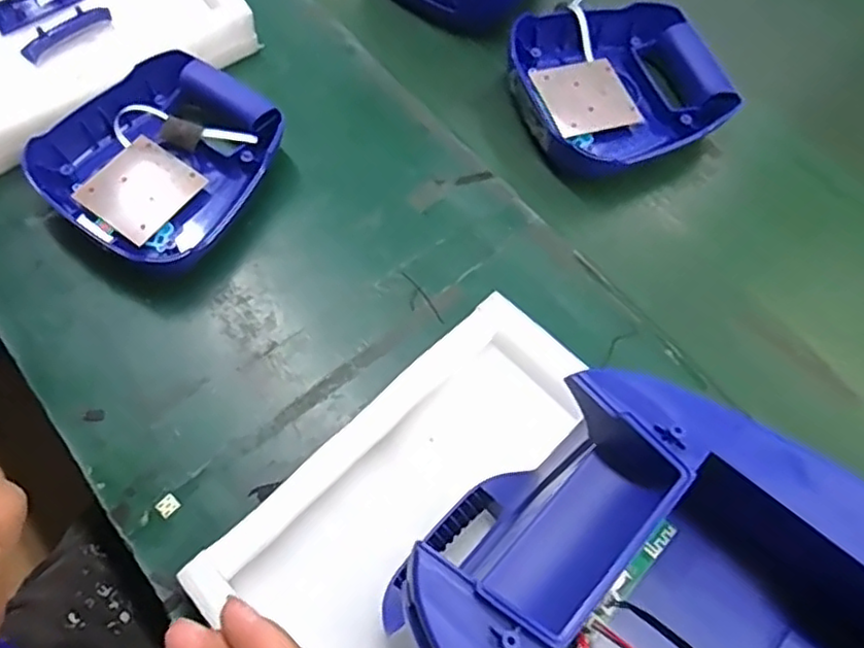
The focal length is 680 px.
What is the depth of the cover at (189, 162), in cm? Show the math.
Edges: (226, 73), (93, 243)
Physical size ≈ 17.5 cm
Size in the image = √((226 - 93)² + (243 - 73)²) = 216 px
Distance = focal length · physical size / size in the image = 680 · 17.5 / 216 = 55.1 cm
